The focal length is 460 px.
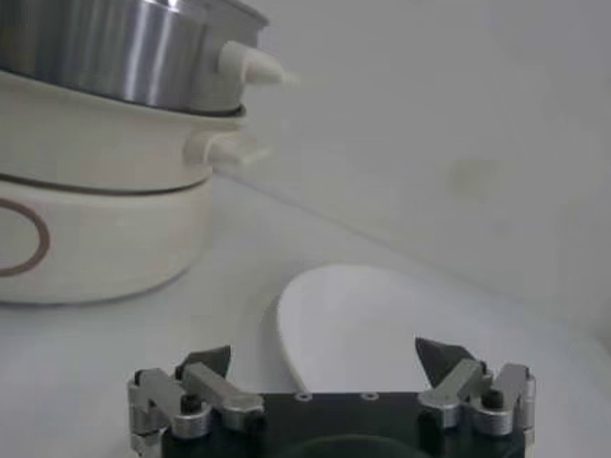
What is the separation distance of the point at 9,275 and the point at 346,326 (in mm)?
263

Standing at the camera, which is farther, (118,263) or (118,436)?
(118,263)

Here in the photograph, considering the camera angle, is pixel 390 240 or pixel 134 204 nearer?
pixel 134 204

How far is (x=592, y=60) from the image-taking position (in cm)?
55.9

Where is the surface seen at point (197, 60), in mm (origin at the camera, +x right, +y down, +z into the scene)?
(-67, -104, 287)

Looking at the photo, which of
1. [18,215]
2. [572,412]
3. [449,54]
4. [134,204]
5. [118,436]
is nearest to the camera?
[118,436]

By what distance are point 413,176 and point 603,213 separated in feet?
0.822

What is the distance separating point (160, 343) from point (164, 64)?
0.183m

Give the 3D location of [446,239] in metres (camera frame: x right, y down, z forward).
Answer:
(0.202, 0.015, 0.656)

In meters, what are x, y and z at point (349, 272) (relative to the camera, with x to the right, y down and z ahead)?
(0.045, 0.046, 0.475)

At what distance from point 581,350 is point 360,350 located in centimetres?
35.7

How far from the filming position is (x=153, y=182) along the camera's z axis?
305mm

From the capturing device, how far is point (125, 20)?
9.70 inches

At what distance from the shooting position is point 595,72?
0.561 metres

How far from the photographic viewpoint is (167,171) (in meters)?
0.307

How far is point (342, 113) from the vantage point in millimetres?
648

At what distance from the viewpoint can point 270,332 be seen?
1.224 feet

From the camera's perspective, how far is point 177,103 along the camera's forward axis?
0.945 ft

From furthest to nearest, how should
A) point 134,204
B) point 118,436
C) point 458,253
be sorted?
point 458,253
point 134,204
point 118,436

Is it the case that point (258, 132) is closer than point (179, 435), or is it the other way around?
point (179, 435)

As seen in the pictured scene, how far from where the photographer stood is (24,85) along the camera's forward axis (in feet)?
0.762

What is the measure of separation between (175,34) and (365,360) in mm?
276

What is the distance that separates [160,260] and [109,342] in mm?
72
